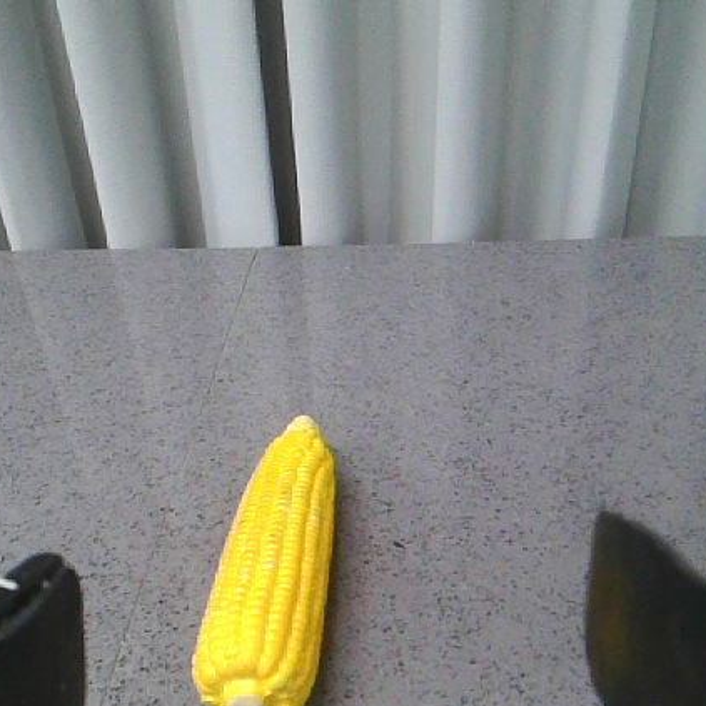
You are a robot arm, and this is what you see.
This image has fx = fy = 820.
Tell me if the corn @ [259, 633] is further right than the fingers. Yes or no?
No

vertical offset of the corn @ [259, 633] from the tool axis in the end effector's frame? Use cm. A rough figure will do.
13cm down

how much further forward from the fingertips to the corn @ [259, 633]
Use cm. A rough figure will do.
16cm

